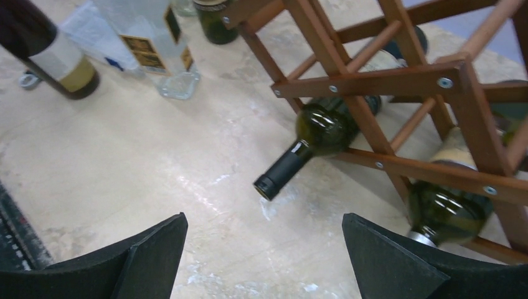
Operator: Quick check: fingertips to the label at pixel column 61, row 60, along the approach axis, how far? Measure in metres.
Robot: 0.319 metres
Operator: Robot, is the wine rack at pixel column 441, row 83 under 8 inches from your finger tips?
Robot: Yes
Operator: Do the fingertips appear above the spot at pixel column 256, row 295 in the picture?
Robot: Yes
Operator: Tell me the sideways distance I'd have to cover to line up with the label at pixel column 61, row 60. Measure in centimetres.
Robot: Left: 31.3 centimetres
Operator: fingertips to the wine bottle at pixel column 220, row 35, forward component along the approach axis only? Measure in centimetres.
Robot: 42.4 centimetres
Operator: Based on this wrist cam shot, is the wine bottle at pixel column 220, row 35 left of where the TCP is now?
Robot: Yes
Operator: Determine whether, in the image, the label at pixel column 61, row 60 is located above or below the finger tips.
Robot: Above
